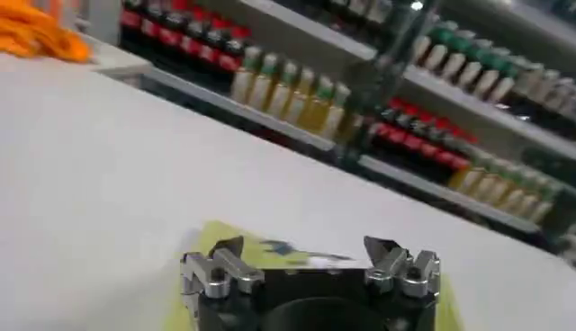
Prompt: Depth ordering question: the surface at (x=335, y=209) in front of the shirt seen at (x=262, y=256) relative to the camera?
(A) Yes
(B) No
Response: (B)

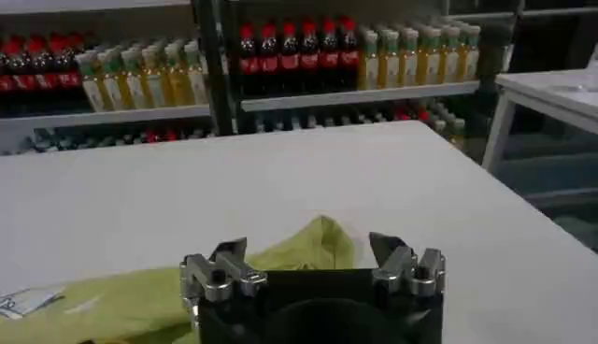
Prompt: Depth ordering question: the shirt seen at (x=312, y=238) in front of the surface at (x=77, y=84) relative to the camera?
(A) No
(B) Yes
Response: (B)

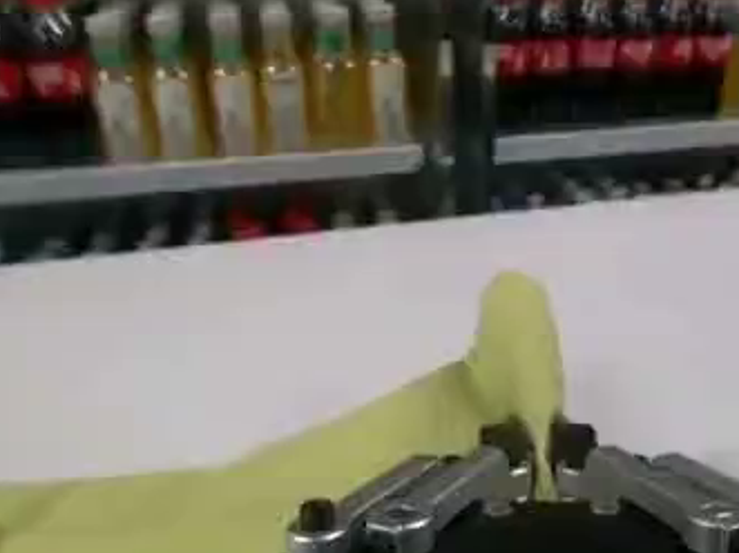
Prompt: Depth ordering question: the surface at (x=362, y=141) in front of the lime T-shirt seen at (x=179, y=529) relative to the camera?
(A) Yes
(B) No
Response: (B)

